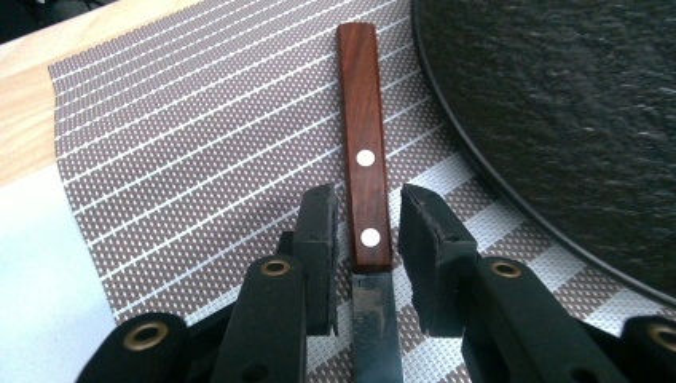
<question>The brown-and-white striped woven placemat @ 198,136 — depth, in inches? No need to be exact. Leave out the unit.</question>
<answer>5</answer>
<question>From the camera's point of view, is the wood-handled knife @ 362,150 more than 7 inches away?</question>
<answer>No</answer>
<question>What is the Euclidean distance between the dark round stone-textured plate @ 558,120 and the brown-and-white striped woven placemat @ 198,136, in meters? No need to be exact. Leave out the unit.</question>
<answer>0.13</answer>
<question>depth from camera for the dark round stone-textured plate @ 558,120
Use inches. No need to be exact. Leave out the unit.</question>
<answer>5</answer>
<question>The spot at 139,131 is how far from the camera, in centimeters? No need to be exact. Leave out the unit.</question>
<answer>13</answer>
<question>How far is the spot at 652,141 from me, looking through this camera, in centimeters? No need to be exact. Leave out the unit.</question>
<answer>12</answer>
